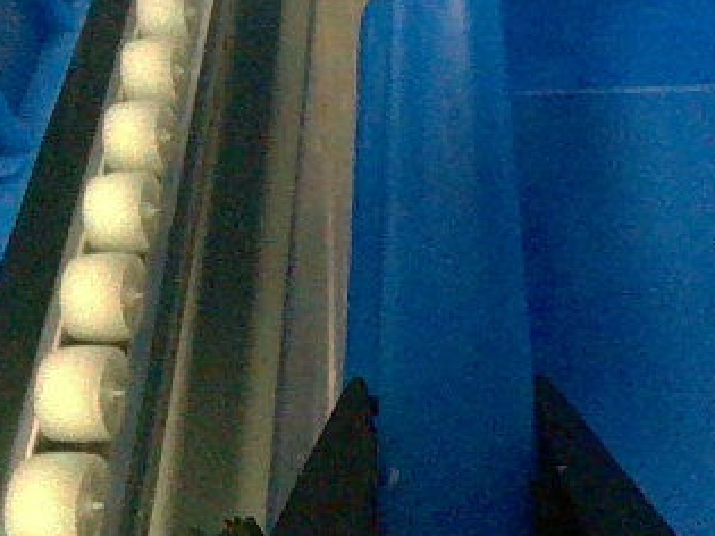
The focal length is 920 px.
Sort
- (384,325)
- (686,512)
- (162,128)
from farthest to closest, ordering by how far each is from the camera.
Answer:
(162,128) → (686,512) → (384,325)

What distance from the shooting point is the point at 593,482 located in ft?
0.26

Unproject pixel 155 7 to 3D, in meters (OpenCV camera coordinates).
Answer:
(-0.089, -0.115, 0.397)

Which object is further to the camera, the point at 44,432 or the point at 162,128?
the point at 162,128

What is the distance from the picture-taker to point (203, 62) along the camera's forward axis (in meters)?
0.39

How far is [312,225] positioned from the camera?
29.4 cm

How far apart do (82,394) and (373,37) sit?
0.680 ft

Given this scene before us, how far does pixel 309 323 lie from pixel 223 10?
0.679 feet

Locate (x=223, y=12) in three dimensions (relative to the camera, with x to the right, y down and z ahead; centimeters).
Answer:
(-6.3, -12.1, 42.6)

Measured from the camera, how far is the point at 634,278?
0.912 feet

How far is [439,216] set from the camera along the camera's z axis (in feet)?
0.34

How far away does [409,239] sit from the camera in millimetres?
101

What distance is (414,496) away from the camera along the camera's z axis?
0.289 ft

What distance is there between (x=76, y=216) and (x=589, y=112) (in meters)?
0.19

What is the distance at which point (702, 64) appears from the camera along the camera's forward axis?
29.9 centimetres

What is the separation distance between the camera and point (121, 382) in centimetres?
30.6

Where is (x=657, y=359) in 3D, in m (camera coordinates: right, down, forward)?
(0.086, 0.026, 0.265)

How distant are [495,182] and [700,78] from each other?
0.23 metres

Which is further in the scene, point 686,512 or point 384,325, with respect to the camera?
point 686,512

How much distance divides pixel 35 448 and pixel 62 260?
0.07 m

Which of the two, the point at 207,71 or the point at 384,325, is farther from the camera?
the point at 207,71

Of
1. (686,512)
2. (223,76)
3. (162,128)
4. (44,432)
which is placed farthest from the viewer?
(223,76)

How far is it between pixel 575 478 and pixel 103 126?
323 mm
